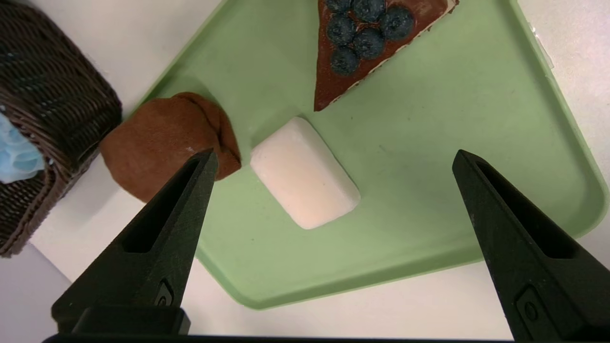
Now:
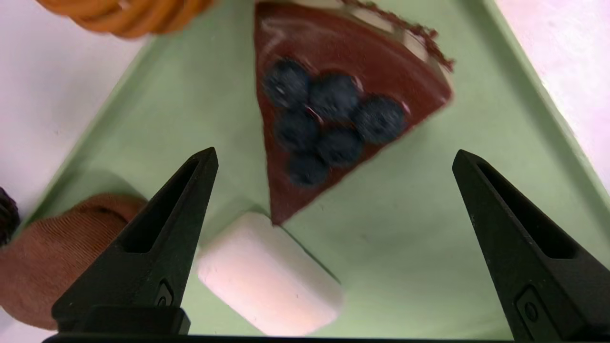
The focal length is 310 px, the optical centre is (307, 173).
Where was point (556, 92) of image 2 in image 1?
[540, 28]
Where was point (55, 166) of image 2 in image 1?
[157, 74]
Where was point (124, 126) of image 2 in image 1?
[214, 42]
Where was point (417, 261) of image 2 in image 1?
[421, 171]
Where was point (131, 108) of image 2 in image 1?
[222, 28]
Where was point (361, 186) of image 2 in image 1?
[384, 102]
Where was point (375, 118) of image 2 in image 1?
[393, 18]
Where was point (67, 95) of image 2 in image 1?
[177, 16]
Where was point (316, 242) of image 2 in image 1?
[343, 150]
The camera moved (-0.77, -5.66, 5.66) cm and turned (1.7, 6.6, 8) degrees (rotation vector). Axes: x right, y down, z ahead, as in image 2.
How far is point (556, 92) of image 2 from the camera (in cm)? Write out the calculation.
In image 1: (540, 28)
Lens distortion: small
Corrected for the turn = (540, 28) rotated by (-1.7, -6.6, -8) degrees = (466, 23)
Parallax in x = 466 - 556 = -90 px
Pixels from centre = 466 - 307 = 159 px
Depth = (focal length * move right - pixels from centre * move ahead) / parallax = (310 * (-0.77) - 159 * 5.66) / (-90) = (-238.7 - 899.94) / (-90) = -1138.64 / (-90) = 12.7 cm
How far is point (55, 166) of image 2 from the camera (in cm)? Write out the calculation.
In image 1: (157, 74)
Lens distortion: small
Corrected for the turn = (157, 74) rotated by (-1.7, -6.6, -8) degrees = (99, 103)
Parallax in y = 103 - 166 = -63 px
Pixels from centre = 103 - 173 = -70 px
Depth = (focal length * move down - pixels from centre * move ahead) / parallax = (310 * (-5.66) - (-70) * 5.66) / (-63) = (-1754.6 - (-396.2)) / (-63) = -1358.4 / (-63) = 21.6 cm
